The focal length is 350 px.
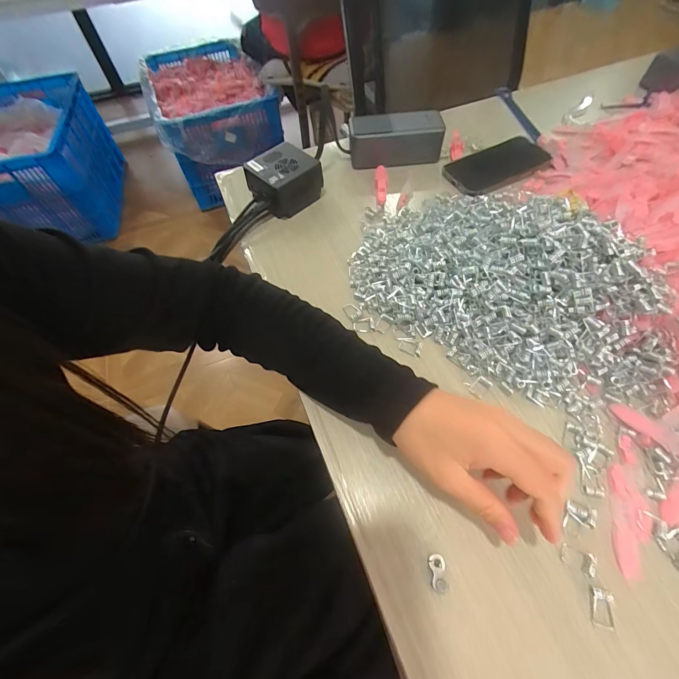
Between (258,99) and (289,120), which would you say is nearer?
(258,99)

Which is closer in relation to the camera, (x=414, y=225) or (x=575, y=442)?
(x=575, y=442)

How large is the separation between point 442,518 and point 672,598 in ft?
0.535

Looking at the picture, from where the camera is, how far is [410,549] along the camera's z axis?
0.869 feet

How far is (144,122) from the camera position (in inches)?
57.64

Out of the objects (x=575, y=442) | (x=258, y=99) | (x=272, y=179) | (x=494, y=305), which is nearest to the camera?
(x=575, y=442)

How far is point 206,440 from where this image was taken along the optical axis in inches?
21.70

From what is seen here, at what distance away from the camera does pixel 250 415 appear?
3.502ft

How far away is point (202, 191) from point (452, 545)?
5.013ft

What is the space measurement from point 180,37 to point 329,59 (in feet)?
2.248

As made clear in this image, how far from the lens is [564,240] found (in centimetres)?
31.7

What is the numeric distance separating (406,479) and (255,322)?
0.604 ft

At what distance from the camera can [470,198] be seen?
443 millimetres

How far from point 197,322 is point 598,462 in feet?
1.177

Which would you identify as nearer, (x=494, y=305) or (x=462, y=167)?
(x=494, y=305)

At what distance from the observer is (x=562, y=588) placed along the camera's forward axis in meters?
0.249

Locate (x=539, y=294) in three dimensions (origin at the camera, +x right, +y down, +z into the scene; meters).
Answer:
(0.189, -0.043, 0.328)

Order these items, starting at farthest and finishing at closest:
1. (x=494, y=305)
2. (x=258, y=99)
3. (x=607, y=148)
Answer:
(x=258, y=99) → (x=607, y=148) → (x=494, y=305)

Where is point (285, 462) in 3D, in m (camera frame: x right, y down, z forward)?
(-0.090, 0.205, 0.579)

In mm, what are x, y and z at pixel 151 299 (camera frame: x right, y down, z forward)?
(-152, -33, 281)

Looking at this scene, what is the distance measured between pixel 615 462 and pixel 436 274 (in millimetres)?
224

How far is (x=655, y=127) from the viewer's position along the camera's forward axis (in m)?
0.484

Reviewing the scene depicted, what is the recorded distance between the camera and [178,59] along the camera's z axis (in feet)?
4.028
